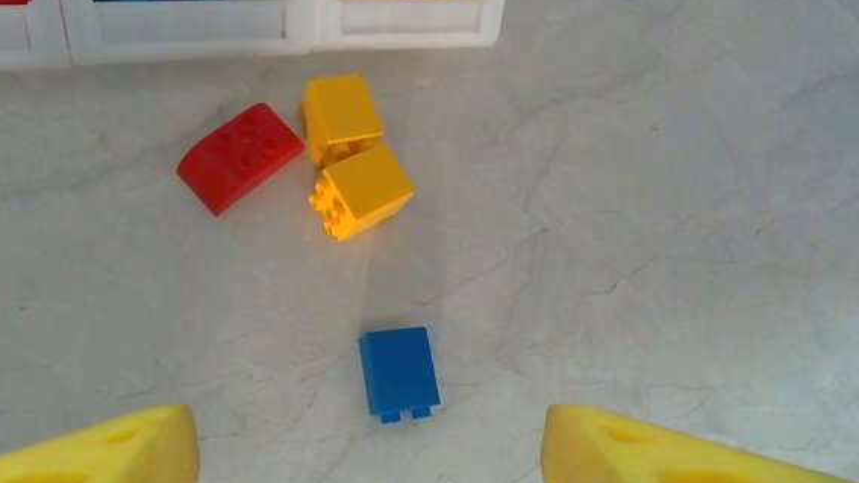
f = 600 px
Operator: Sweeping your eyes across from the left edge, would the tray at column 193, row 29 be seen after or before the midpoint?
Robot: before
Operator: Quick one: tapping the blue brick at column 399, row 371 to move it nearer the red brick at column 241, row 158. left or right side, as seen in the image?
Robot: right
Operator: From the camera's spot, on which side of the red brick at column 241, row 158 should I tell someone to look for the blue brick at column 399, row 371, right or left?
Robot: right
